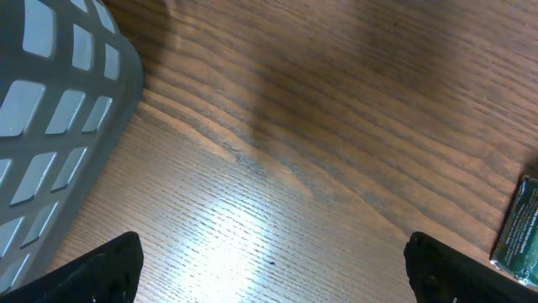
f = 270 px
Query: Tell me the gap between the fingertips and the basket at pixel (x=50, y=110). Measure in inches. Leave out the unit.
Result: 4.1
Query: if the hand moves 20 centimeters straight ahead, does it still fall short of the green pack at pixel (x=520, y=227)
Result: No.
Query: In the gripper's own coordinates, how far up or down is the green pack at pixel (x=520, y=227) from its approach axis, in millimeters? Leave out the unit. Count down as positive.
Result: 46
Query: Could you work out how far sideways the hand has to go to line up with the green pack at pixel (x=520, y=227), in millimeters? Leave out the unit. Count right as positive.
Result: 159
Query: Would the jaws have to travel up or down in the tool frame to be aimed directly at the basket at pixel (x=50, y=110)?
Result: up
